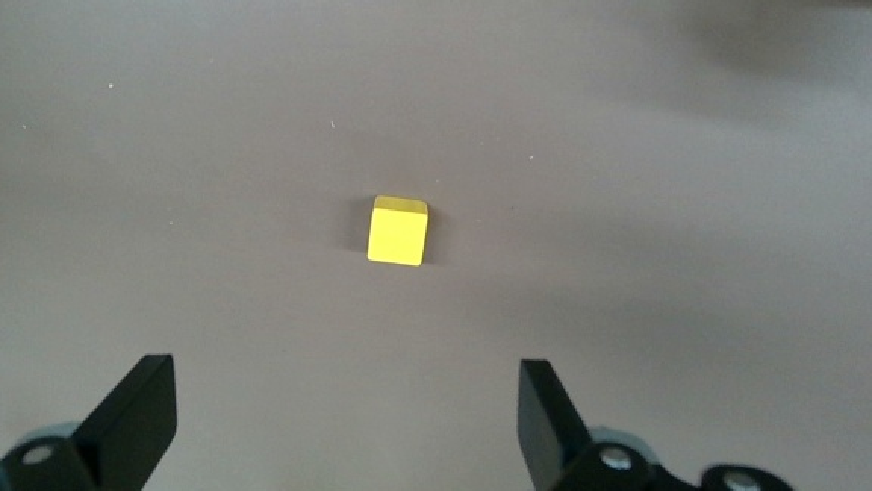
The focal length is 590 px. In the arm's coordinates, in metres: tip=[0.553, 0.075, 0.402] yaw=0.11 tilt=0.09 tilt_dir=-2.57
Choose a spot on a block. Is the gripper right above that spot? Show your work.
Block: pixel (398, 218)
Going straight down, the gripper lands at: (408, 157)
Error right in the image ≈ -0.006 m
Error up in the image ≈ -0.049 m
Image right, in the arm's axes = (cos(yaw), sin(yaw)) = (cos(0.11), sin(0.11)) = (0.994, 0.110)
Image up, in the arm's axes = (-sin(yaw), cos(yaw)) = (-0.110, 0.994)
Move = error right × image right + error up × image up = -0.006 × (0.994, 0.110) + (-0.049) × (-0.110, 0.994) = (-0.001, -0.049) m
New position = tip + move = (0.553, 0.075) + (-0.001, -0.049) = (0.552, 0.026) m
Length of the move = √((-0.001)² + (-0.049)²) = 0.049 m
Lined up (within 0.02 m)? 0.049 ≥ 0.02, so no
